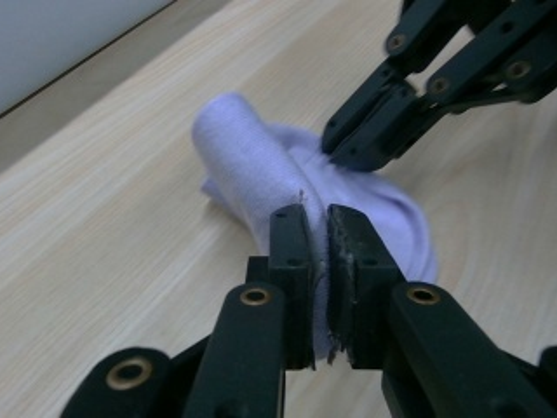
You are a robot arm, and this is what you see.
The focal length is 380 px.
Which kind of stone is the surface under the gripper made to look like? Not stone; it has a wood-grain look.
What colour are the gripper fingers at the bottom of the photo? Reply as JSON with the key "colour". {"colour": "black"}
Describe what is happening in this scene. A black gripper holds part of a crumpled lavender cloth between its two fingers, above a pale wood-grain surface. A second black gripper reaches in from the upper right and touches the cloth too. A plain greyish area fills the top left corner.
What's the depth of the cloth at (x=248, y=148) in this frame? [millimeters] 99 millimeters.
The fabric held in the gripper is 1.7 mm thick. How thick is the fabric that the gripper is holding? 1.7 mm
Tell me which of the point at (x=20, y=253) and the point at (x=282, y=270) sits nearer to the lens. Going with the point at (x=282, y=270).
From where this photo was taken, how far away is the point at (x=268, y=178)? [millimeters] I'd say 98 millimeters.
